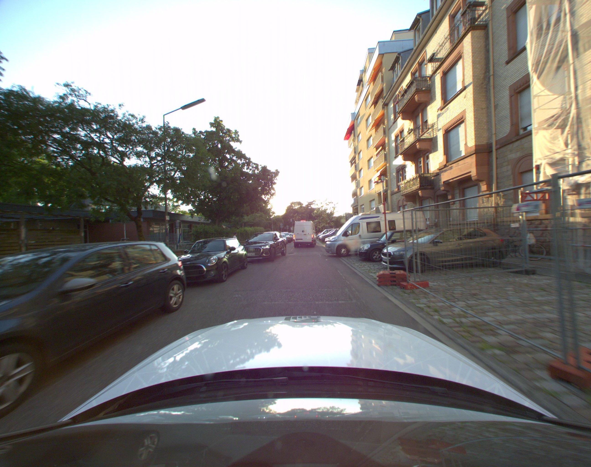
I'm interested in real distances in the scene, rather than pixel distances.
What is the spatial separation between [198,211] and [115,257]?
20358 mm

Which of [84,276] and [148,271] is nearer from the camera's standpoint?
[84,276]

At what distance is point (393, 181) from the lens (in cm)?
2221

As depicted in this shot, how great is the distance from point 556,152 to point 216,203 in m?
22.0

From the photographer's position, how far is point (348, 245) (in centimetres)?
1339

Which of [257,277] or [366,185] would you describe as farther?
[366,185]

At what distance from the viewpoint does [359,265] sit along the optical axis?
9299mm

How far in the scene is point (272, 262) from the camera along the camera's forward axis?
1102 cm

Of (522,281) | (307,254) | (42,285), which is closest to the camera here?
(42,285)

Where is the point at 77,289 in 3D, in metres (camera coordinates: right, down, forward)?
(-2.64, 0.67, 2.62)

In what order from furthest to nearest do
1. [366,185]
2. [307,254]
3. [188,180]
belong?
[366,185], [307,254], [188,180]

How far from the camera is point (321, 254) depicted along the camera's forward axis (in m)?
14.6

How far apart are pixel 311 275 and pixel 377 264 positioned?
3.40 meters

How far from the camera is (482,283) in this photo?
5565 millimetres

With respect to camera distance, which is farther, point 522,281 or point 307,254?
point 307,254

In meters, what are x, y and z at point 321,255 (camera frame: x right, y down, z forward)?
(1.36, 1.44, 13.76)

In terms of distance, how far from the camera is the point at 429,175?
15191 mm

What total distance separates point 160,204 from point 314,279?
7.98 metres

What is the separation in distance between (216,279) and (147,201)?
214 inches

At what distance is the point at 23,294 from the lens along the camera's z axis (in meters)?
2.23

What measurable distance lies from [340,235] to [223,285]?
8.19 m

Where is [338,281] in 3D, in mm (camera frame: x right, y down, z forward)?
(1167, 1442, 6564)

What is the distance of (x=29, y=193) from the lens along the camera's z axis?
9209mm
